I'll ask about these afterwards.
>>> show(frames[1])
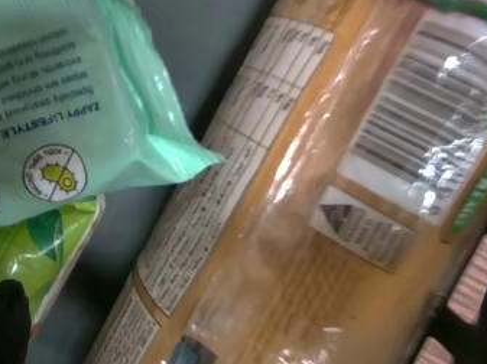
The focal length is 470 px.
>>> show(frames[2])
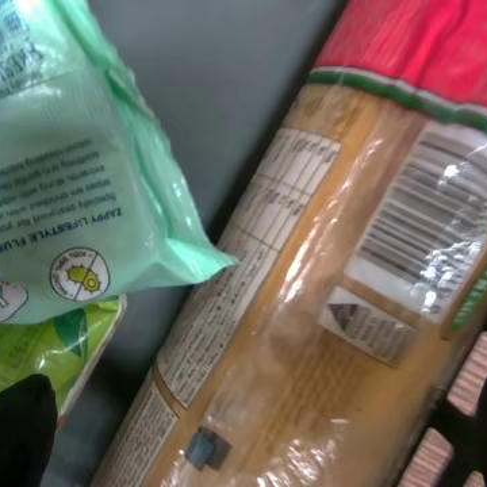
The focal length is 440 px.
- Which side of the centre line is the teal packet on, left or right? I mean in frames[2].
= left
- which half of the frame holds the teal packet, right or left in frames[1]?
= left
